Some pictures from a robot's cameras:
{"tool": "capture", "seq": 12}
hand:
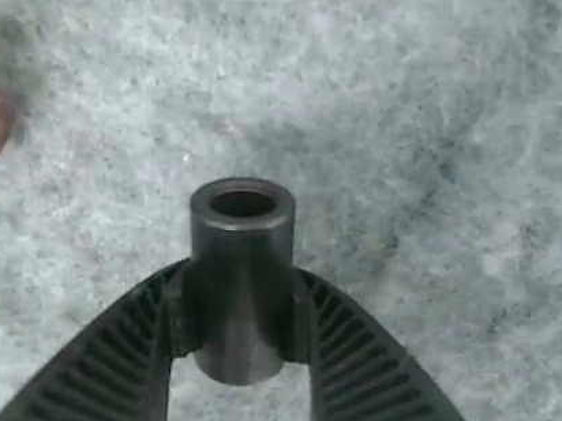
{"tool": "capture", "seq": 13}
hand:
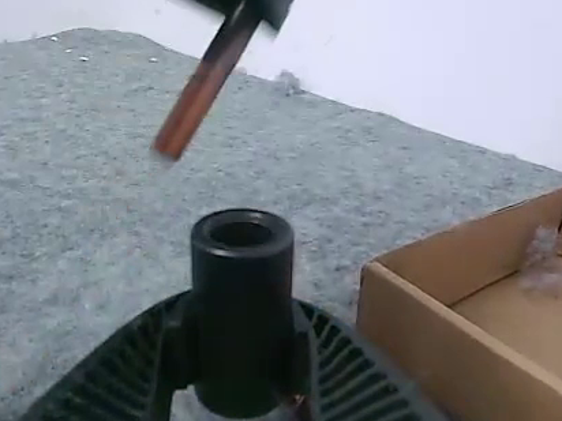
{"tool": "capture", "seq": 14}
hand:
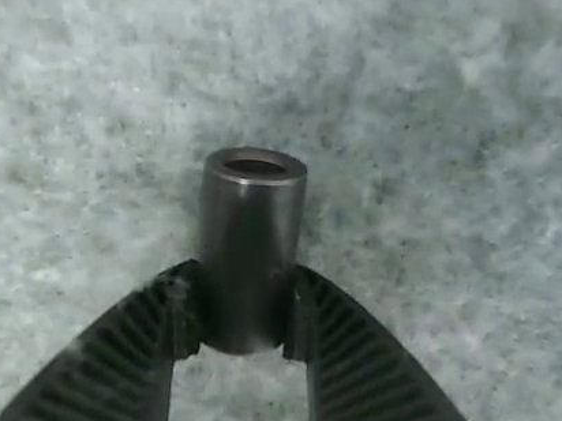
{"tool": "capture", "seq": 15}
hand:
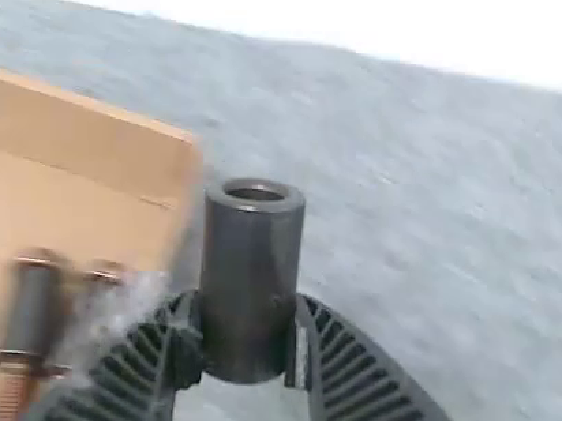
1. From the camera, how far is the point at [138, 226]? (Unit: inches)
around 10.5 inches
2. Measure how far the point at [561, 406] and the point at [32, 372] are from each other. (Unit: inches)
around 8.1 inches
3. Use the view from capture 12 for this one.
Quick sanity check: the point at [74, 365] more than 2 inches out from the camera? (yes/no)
yes
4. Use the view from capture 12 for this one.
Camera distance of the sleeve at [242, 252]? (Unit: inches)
around 4.2 inches
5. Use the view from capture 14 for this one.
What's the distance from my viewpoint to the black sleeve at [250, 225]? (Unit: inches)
around 4.2 inches
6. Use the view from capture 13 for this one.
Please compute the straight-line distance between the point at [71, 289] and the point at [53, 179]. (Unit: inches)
around 4.5 inches
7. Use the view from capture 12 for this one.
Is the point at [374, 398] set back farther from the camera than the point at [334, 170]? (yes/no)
no
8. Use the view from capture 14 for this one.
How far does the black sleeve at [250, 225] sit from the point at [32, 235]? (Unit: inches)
around 1.9 inches
